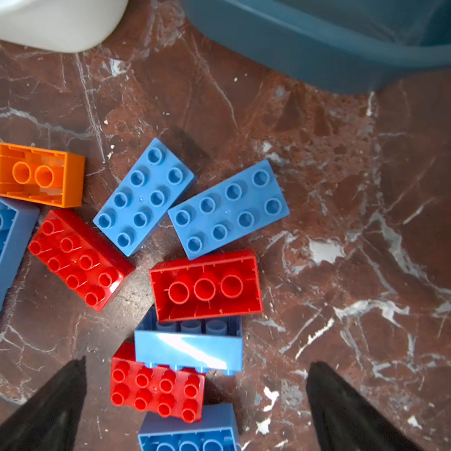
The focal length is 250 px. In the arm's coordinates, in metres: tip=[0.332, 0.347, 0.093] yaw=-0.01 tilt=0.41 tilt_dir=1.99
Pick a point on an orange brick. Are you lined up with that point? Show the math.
Orange brick: pixel (40, 176)
Where the gripper would land: (207, 306)
Offset right in the image ≈ -0.107 m
Offset up in the image ≈ 0.074 m
Image right, in the arm's axes = (cos(yaw), sin(yaw)) = (cos(-0.01), sin(-0.01)) = (1.000, -0.010)
Image up, in the arm's axes = (-sin(yaw), cos(yaw)) = (0.010, 1.000)
Move = offset right × image right + offset up × image up = -0.107 × (1.000, -0.010) + 0.074 × (0.010, 1.000) = (-0.106, 0.075) m
New position = tip + move = (0.332, 0.347) + (-0.106, 0.075) = (0.226, 0.422) m
Distance to move = √((-0.106)² + 0.075²) = 0.130 m
Lined up (within 0.02 m)? 0.130 ≥ 0.02, so no
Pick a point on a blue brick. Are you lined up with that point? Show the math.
Blue brick: pixel (158, 177)
Where the gripper would land: (207, 306)
Offset right in the image ≈ -0.030 m
Offset up in the image ≈ 0.072 m
Image right, in the arm's axes = (cos(yaw), sin(yaw)) = (cos(-0.01), sin(-0.01)) = (1.000, -0.010)
Image up, in the arm's axes = (-sin(yaw), cos(yaw)) = (0.010, 1.000)
Move = offset right × image right + offset up × image up = -0.030 × (1.000, -0.010) + 0.072 × (0.010, 1.000) = (-0.029, 0.072) m
New position = tip + move = (0.332, 0.347) + (-0.029, 0.072) = (0.303, 0.419) m
Distance to move = √((-0.029)² + 0.072²) = 0.078 m
Lined up (within 0.02 m)? 0.078 ≥ 0.02, so no
